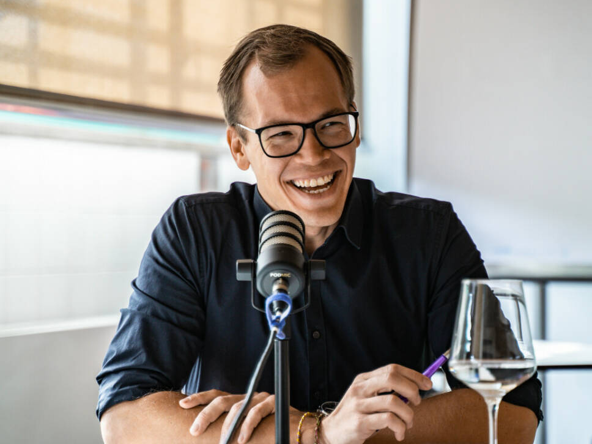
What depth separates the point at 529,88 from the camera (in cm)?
348

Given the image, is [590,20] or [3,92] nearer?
[3,92]

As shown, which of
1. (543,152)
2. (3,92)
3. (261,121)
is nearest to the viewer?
(261,121)

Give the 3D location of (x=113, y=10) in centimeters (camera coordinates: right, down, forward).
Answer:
(-59, -69, 269)

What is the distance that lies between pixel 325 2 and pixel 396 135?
80cm

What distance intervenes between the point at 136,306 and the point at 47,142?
1179 mm

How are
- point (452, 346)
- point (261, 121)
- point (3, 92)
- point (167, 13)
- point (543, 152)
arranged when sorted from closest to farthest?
point (452, 346)
point (261, 121)
point (3, 92)
point (167, 13)
point (543, 152)

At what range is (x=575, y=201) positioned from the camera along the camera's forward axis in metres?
3.41

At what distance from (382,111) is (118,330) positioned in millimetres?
2840

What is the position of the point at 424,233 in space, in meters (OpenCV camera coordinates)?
(0.29, 0.03, 1.82)

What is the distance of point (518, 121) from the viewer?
137 inches

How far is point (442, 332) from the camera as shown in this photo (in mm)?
1738

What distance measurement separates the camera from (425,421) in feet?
4.58

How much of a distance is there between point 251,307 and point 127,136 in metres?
1.40

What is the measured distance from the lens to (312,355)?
175cm

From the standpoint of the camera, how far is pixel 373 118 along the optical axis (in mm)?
4254

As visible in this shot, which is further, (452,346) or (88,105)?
(88,105)

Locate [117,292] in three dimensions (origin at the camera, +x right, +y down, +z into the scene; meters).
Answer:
(-0.64, 0.25, 2.96)

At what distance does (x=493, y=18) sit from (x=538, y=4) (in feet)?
0.63

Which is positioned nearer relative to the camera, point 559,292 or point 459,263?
point 459,263

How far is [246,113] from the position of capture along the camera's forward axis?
5.89 feet

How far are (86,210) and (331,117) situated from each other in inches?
54.1

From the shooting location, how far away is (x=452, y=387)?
5.15 feet
